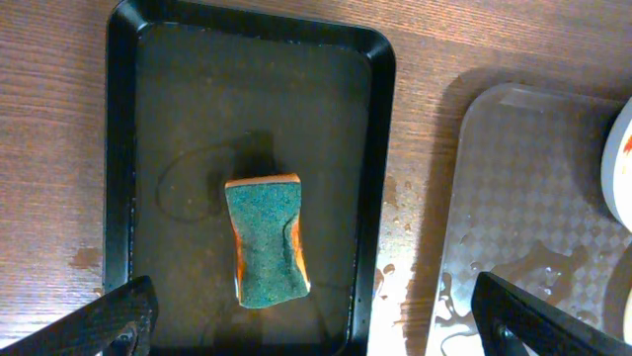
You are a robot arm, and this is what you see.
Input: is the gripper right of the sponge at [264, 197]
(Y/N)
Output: Y
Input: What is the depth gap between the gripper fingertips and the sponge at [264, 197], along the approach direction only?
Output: 12cm more.
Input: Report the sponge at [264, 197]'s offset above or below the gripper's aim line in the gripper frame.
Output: You'd move 4cm down.
